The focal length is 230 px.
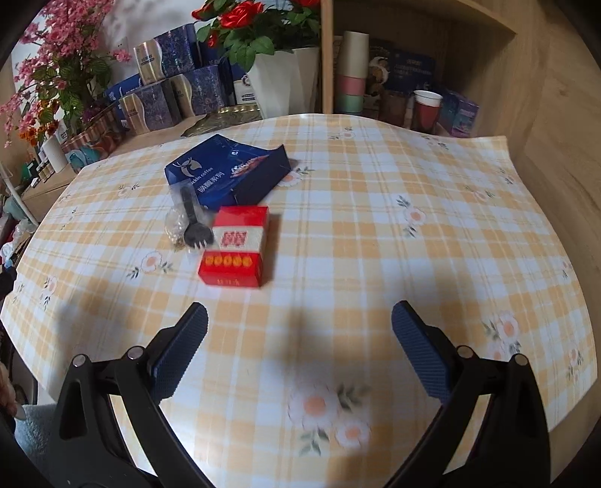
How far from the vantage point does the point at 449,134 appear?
19.28 inches

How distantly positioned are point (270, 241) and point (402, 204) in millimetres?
170

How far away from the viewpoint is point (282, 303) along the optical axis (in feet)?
0.650

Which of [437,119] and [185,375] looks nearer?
[185,375]

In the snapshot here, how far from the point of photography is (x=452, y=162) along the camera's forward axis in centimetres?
34.8

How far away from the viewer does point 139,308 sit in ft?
0.631

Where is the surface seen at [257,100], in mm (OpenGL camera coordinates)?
(-99, 316, -447)

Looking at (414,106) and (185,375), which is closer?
(185,375)

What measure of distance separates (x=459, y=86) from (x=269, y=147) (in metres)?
0.611

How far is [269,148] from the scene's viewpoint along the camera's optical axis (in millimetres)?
373

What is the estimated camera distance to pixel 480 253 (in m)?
0.219

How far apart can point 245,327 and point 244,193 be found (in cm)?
14.7

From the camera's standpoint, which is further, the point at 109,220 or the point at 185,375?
the point at 109,220

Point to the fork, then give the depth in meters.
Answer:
(194, 225), 0.223 meters

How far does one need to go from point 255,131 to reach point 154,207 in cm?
25.0

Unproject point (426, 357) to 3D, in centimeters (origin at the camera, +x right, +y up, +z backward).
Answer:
(4.7, -4.4, -6.9)

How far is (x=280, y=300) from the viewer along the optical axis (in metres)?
0.200

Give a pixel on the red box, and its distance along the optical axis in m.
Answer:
(235, 248), 0.209 m

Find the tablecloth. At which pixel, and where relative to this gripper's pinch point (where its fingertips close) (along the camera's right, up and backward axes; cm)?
(376, 225), offset (8.4, 5.4, -12.2)

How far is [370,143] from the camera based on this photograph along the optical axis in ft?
1.232

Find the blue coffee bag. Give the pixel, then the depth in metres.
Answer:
(225, 176), 0.299 metres
